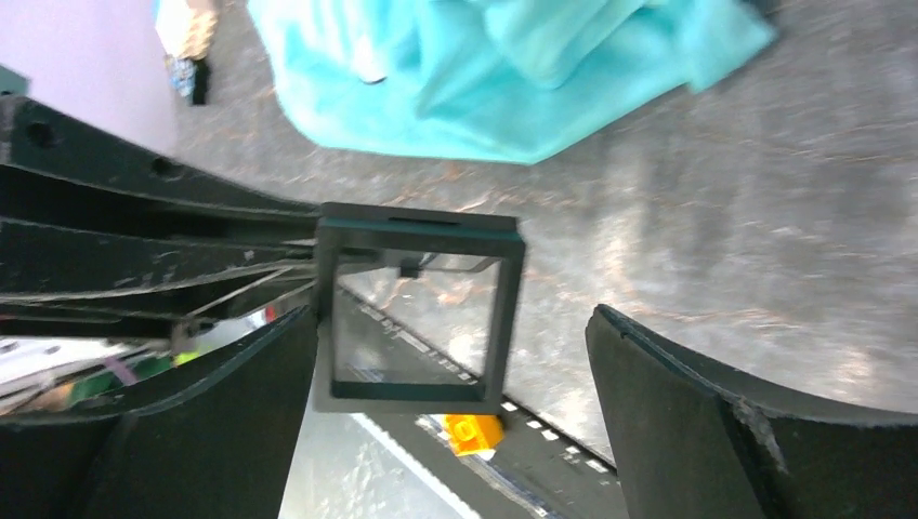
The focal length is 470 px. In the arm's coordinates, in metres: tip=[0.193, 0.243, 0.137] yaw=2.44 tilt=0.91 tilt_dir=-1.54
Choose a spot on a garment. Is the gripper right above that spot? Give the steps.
Garment: pixel (483, 80)
Going straight down, the gripper lands at: (615, 243)
Gap right in the image ≈ -0.073 m
Gap up in the image ≈ 0.083 m
Image right, in the arm's axes = (cos(yaw), sin(yaw)) = (cos(2.44), sin(2.44)) = (-0.764, 0.645)
Image up, in the arm's axes = (-sin(yaw), cos(yaw)) = (-0.645, -0.764)
Move = gap right * image right + gap up * image up = -0.073 * (-0.764, 0.645) + 0.083 * (-0.645, -0.764) = (0.002, -0.110) m
Target = tip + move = (0.193, 0.243) + (0.002, -0.110) = (0.195, 0.133) m
Distance to move = sqrt(0.002^2 + (-0.110)^2) = 0.110 m
Lined up (within 0.02 m)? 0.110 >= 0.02, so no
